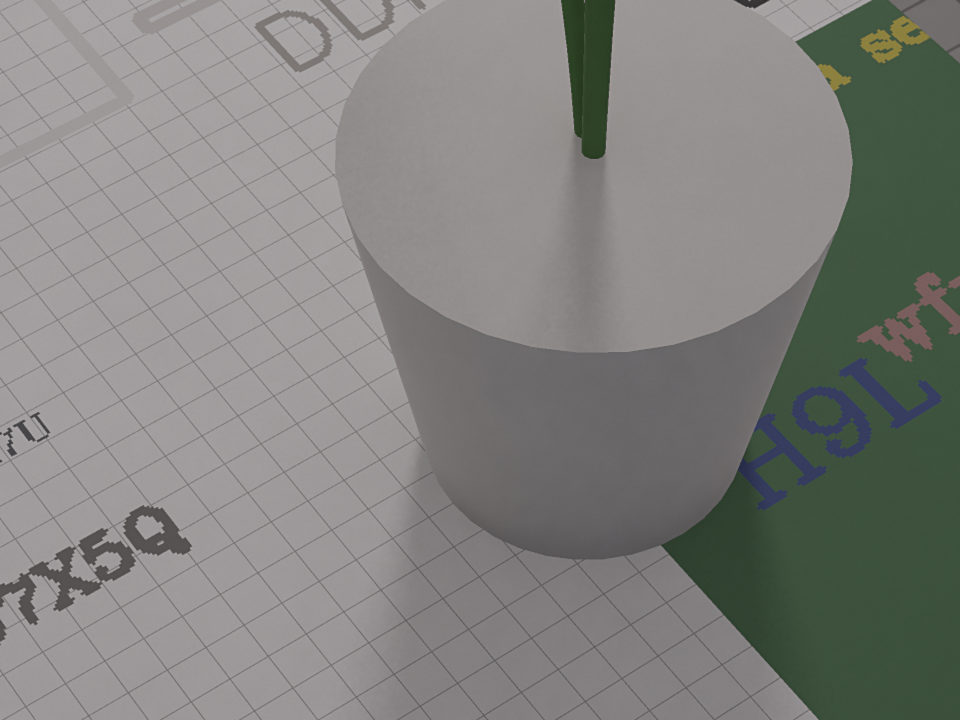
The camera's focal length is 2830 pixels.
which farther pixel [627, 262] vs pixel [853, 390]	pixel [853, 390]
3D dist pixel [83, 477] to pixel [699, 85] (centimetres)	14.2
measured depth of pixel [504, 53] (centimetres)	49.6
